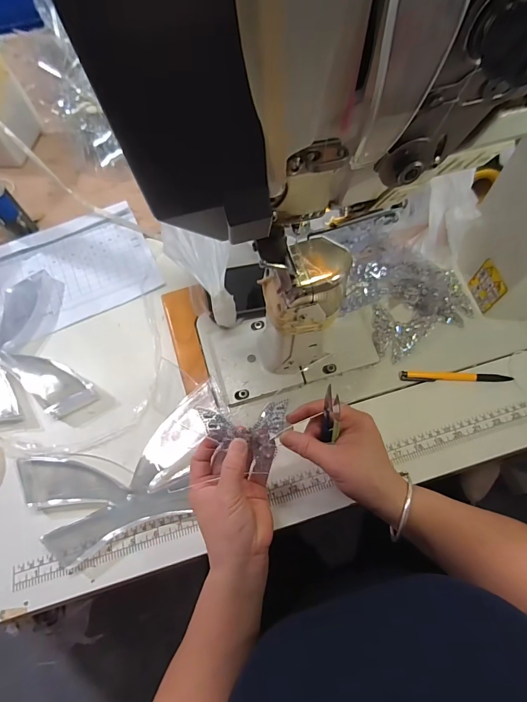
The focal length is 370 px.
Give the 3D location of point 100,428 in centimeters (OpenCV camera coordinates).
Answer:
(-19.9, 9.9, 47.0)

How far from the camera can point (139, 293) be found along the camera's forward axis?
57.1cm

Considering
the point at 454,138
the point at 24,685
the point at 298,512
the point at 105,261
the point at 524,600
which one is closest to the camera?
the point at 454,138

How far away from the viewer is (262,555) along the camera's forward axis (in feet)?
1.062

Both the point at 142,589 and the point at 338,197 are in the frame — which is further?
the point at 142,589

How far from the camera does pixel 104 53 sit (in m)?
0.138

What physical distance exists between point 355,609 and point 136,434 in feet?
1.016

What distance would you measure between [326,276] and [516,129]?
0.507ft

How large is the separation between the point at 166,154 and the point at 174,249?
0.286m

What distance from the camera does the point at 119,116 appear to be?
0.155 metres

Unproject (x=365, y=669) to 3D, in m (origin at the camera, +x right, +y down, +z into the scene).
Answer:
(0.071, 0.224, 0.235)

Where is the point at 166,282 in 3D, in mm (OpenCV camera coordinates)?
(-143, -97, 589)

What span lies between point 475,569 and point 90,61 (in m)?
0.424

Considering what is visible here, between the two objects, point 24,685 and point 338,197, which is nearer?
point 338,197

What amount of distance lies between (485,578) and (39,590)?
0.445 metres

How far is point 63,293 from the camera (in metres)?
0.592

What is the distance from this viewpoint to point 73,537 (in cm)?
38.8

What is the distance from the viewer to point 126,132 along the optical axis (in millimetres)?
160

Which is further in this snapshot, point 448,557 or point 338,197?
point 448,557

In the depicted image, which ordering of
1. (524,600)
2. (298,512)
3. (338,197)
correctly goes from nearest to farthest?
(338,197) → (524,600) → (298,512)

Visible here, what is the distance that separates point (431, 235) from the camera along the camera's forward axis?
523 mm

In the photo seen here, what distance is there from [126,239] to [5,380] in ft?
0.894

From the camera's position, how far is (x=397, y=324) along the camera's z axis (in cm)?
47.4
